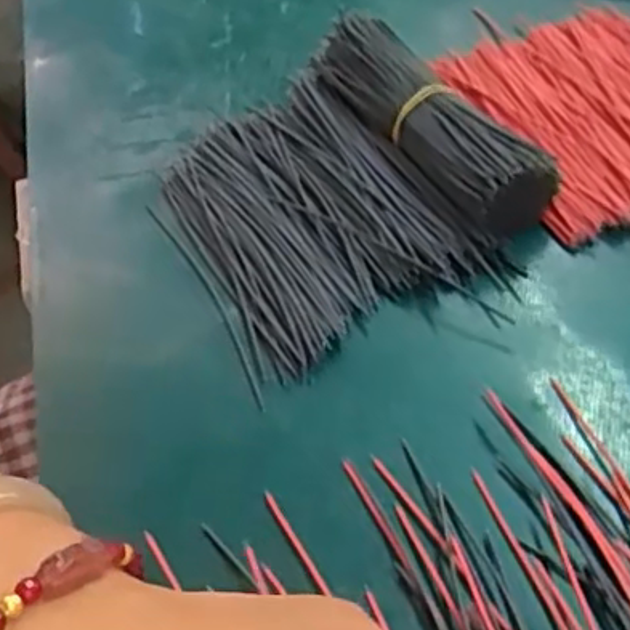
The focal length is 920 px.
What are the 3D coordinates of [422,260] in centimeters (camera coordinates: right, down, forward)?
(4.0, -2.0, 33.6)

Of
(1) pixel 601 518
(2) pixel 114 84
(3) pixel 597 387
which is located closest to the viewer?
(1) pixel 601 518

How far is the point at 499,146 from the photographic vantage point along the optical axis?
0.336 m

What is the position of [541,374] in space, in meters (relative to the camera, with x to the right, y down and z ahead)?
(0.078, 0.020, 0.315)

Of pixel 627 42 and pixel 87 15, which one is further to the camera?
pixel 87 15

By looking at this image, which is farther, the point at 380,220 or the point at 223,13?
the point at 223,13

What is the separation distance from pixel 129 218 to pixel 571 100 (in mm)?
192

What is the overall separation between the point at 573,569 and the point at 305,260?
14.6cm

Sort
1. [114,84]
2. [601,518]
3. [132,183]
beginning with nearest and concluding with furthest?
[601,518], [132,183], [114,84]

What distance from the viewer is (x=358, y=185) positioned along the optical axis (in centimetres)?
36.3

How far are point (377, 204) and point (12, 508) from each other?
184 millimetres

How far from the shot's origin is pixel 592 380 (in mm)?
313

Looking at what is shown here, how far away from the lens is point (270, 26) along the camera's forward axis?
0.457 m

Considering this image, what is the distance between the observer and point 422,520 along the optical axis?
0.932 ft

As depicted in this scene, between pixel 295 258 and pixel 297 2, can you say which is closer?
pixel 295 258

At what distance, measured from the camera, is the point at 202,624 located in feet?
0.688

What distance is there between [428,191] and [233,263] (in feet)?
0.264

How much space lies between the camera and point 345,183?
367mm

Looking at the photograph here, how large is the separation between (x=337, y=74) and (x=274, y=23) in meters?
0.085

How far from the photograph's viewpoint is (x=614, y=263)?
1.139ft

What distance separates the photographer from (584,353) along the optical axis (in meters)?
0.319

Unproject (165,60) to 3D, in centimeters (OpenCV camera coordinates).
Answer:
(-7.2, -12.4, 44.8)

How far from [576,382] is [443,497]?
66mm
